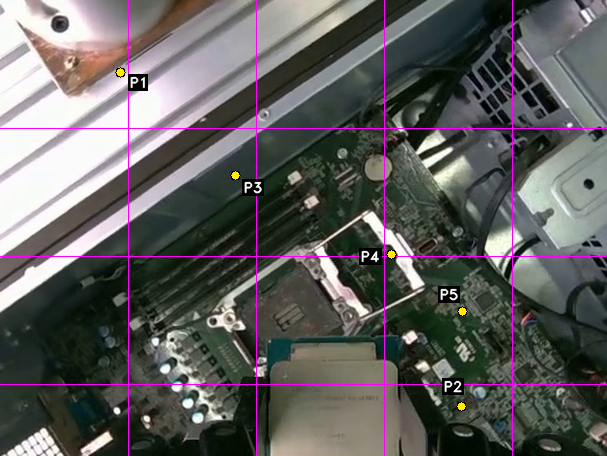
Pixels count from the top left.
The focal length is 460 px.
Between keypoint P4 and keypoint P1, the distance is 10.0 in.
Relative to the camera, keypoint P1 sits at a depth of 14.3 in.
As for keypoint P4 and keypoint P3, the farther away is keypoint P4.
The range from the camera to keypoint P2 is 13.0 in.
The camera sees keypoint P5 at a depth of 13.1 in.
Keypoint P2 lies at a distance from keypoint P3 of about 8.9 in.
